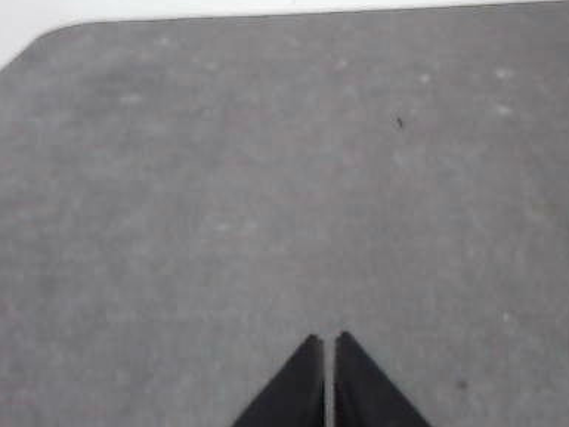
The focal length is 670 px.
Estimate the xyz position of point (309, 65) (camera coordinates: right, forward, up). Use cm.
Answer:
(2.2, 57.8, 12.8)

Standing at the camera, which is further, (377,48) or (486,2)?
(486,2)

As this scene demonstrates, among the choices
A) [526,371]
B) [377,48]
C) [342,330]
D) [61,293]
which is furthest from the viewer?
[377,48]

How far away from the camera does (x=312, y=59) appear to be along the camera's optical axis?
588 millimetres

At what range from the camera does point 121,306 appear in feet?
1.077

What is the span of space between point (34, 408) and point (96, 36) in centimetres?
48.4

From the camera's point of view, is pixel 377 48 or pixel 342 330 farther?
pixel 377 48

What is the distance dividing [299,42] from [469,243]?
34.3 centimetres

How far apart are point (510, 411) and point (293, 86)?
0.345m

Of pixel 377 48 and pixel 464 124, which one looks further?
pixel 377 48

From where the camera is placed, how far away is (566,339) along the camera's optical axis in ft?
0.938

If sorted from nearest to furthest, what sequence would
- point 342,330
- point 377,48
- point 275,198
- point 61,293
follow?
point 342,330, point 61,293, point 275,198, point 377,48

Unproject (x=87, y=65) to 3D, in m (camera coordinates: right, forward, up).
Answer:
(-0.175, 0.610, 0.132)

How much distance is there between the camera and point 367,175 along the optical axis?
1.358ft

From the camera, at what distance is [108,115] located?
0.512 metres

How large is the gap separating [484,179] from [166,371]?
0.220 m

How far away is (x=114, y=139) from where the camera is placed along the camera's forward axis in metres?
0.479

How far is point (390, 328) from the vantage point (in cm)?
30.0

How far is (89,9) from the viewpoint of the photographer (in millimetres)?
705

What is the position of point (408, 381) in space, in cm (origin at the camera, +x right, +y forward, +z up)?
(5.1, 27.4, -6.9)

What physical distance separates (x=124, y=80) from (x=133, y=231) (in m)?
0.235

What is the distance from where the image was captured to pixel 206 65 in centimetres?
59.4

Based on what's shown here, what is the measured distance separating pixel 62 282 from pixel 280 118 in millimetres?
208
